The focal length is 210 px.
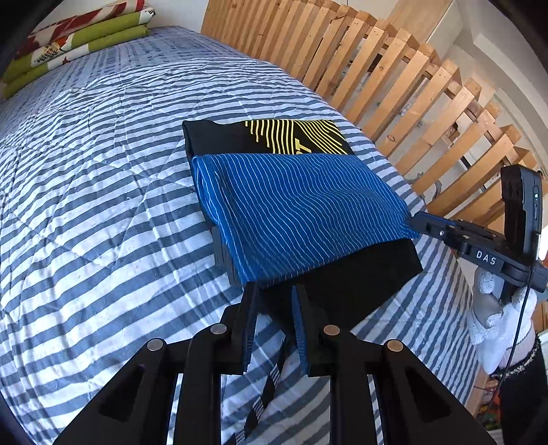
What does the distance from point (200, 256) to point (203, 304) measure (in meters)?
0.04

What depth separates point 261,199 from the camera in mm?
168

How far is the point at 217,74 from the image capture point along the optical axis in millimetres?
332

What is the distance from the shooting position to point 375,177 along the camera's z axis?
0.23 m

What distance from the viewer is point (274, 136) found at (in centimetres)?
23.1

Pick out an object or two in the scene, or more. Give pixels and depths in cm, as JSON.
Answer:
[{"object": "drawstring", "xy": [270, 390], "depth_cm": 12.4}, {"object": "blue pin-striped garment", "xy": [301, 209], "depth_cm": 17.6}, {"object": "wooden slat rail", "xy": [394, 85], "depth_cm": 28.8}, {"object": "striped bed", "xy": [102, 205], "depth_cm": 14.6}]

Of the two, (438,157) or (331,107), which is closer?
(438,157)

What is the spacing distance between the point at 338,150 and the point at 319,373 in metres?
0.27

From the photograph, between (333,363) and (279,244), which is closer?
(333,363)

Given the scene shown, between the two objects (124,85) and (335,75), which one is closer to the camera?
(124,85)

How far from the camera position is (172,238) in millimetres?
158

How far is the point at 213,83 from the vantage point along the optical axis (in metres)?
0.30

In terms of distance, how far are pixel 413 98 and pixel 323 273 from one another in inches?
15.01

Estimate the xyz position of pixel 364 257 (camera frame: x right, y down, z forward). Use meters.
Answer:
(0.087, 0.024, 0.193)

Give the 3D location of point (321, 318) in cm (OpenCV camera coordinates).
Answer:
(2.0, 3.7, 8.6)

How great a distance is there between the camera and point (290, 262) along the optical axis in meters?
0.15

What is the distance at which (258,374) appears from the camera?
0.13 metres

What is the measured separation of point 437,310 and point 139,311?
34.0 cm
